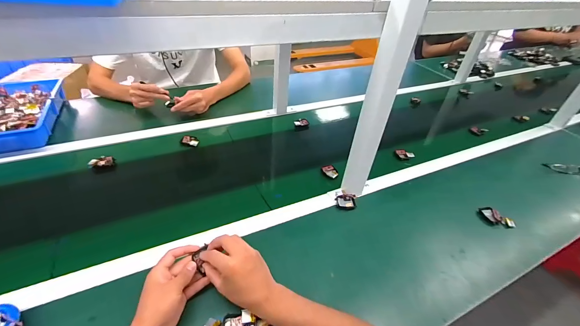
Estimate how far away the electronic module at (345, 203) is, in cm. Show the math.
Edges: (335, 202), (355, 202)
Actual size ≈ 4.8 cm
Size in pixels = 355 − 335 = 20 px
Focal length ≈ 270 px
Depth = focal length × actual size / size in pixels = 270 × 4.8 / 20 = 64.8 cm
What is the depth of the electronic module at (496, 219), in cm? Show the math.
Edges: (478, 209), (514, 228)
Actual size ≈ 9.7 cm
Size in pixels = √((514 − 478)² + (228 − 209)²) = 41 px
Depth = focal length × actual size / size in pixels = 270 × 9.7 / 41 = 63.9 cm
